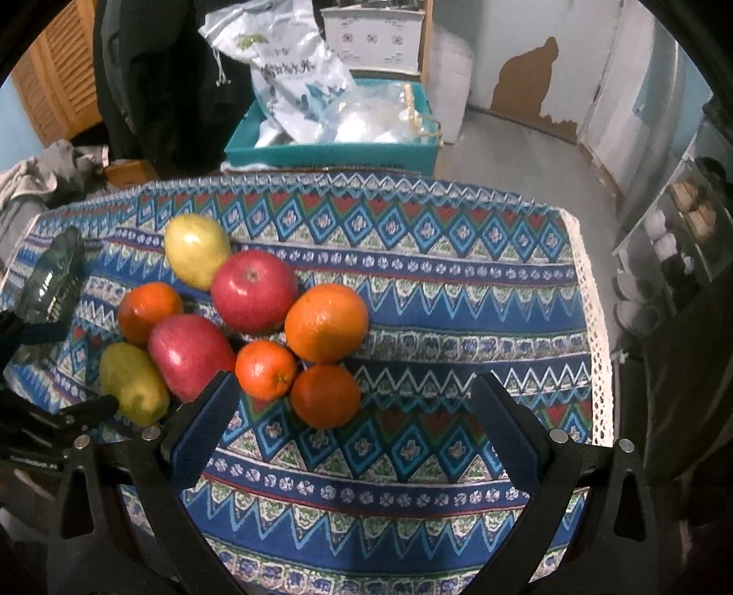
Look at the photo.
Quick sanity check: pixel (347, 382) more than 10 cm out from the camera?

yes

Is pixel (212, 354) farther from the camera than pixel (371, 278)?

no

Pixel (495, 94) vs pixel (534, 355): is the first one farther from the camera?

yes

Would you say pixel (376, 159) is behind pixel (495, 125), depth-wise, from the camera's view?

no

